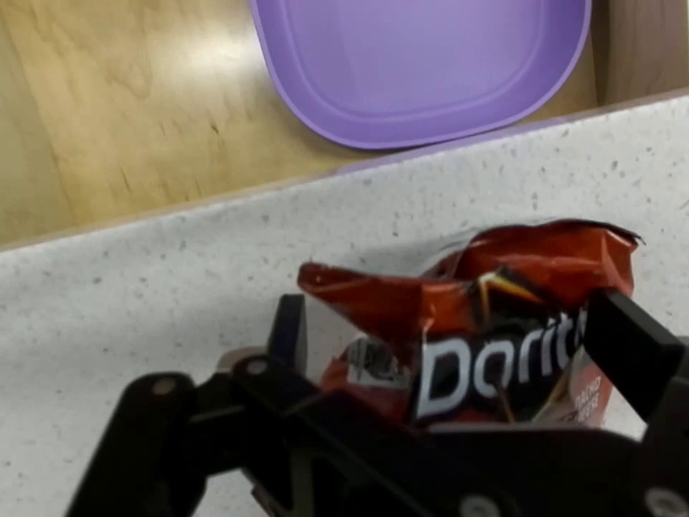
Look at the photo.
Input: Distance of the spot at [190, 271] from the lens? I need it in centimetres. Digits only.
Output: 19.2
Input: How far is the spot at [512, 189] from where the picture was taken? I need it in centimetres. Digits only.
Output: 19.3
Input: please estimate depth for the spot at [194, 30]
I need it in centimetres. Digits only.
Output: 31.8
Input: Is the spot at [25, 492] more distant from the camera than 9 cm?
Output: yes
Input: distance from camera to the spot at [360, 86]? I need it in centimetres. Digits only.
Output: 31.8
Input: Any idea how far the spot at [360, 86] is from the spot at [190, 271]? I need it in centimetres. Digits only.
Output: 17.9
